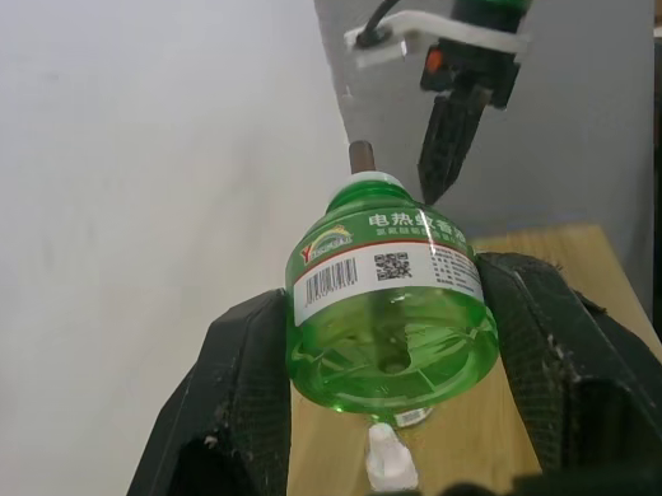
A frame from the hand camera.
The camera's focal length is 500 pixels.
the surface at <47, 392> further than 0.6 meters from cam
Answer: No
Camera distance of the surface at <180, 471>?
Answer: Roughly 6.2 centimeters from the viewpoint.
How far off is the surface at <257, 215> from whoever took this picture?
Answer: Roughly 47.5 centimeters.
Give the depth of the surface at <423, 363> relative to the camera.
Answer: It's 9.9 centimeters away.
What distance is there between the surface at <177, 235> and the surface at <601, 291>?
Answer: Roughly 35.7 centimeters in a straight line.
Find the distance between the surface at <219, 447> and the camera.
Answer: Somewhere near 6.3 centimeters.
